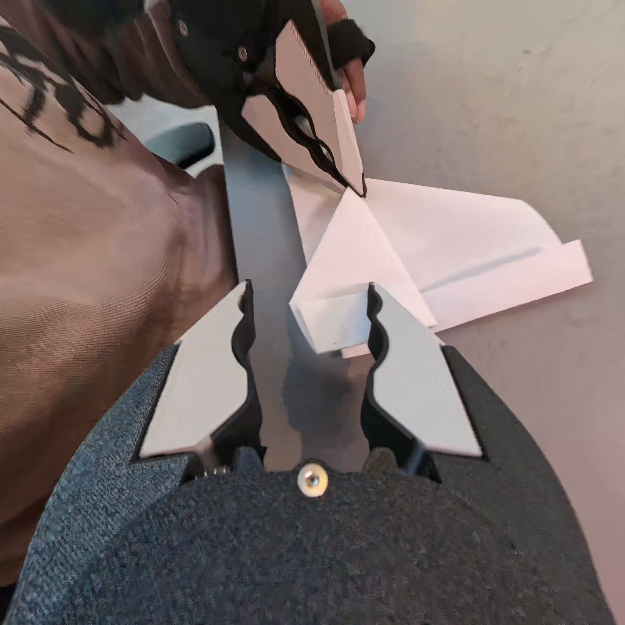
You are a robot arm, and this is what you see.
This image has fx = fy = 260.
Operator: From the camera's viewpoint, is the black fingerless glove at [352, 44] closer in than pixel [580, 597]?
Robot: no
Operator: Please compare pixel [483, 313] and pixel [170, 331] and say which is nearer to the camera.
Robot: pixel [483, 313]
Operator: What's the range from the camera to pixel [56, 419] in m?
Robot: 0.169m
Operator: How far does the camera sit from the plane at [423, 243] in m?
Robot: 0.178m
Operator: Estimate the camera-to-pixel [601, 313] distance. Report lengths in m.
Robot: 0.137m
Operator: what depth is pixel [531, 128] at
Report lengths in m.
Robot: 0.178m
